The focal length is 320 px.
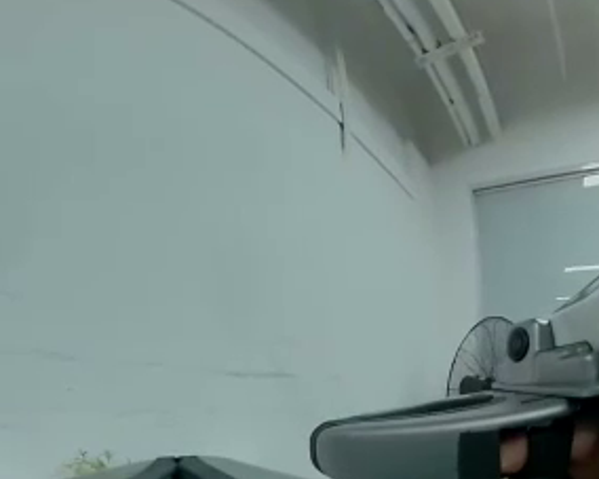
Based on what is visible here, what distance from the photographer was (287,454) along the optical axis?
36.07 inches

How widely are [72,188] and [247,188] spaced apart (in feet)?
1.676

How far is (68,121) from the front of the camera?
0.556 meters

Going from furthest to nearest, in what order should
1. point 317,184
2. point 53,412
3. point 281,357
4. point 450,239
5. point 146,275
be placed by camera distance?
point 450,239 → point 317,184 → point 281,357 → point 146,275 → point 53,412

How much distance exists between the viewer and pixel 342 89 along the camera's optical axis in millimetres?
1659

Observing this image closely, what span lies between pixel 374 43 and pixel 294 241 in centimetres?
191.4

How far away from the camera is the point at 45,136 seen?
50.9 centimetres

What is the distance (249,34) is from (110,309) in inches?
44.17

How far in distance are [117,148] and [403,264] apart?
161.5 centimetres

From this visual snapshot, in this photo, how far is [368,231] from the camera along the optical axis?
155.8 centimetres

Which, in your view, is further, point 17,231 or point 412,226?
point 412,226

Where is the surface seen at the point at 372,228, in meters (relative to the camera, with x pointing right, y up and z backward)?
(0.340, 0.052, -1.598)

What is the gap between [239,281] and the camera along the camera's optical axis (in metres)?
0.857

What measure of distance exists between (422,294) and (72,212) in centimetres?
204.3

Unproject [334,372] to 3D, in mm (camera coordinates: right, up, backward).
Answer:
(150, -483, -1172)

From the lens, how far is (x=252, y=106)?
105.6 cm

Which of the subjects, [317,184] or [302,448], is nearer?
[302,448]

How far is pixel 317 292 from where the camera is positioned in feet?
3.758

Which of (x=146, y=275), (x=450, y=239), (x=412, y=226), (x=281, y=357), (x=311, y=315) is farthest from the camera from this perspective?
(x=450, y=239)

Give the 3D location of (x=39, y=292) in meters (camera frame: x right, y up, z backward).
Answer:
(-0.463, -0.081, -0.441)

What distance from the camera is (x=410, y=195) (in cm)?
217.9

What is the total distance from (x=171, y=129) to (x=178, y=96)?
0.117m

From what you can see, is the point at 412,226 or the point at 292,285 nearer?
the point at 292,285
